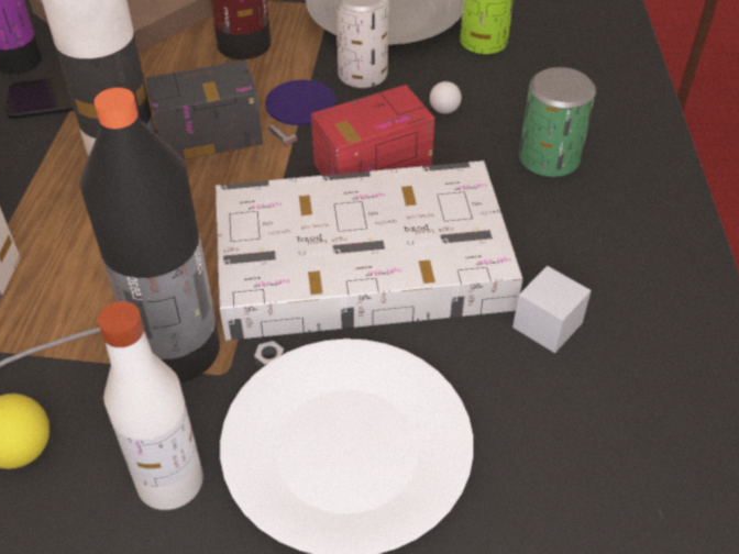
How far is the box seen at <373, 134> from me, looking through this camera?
approx. 1.045 m

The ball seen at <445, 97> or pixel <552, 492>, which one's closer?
pixel <552, 492>

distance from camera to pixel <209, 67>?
approx. 1.127 m

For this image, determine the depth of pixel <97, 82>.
approx. 1.037 m

